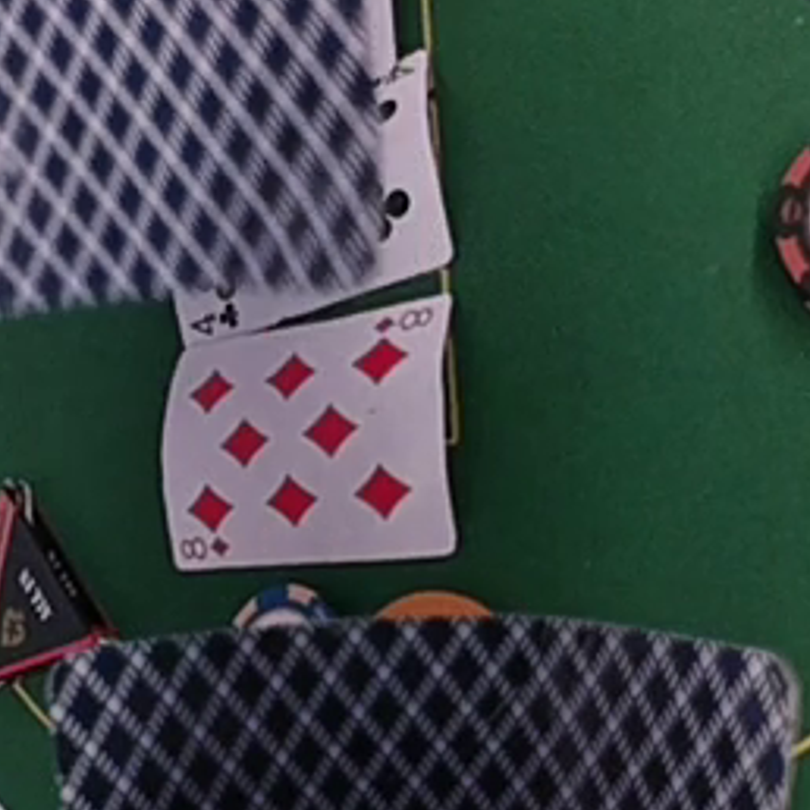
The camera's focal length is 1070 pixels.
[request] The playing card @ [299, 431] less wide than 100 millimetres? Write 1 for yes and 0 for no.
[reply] 1
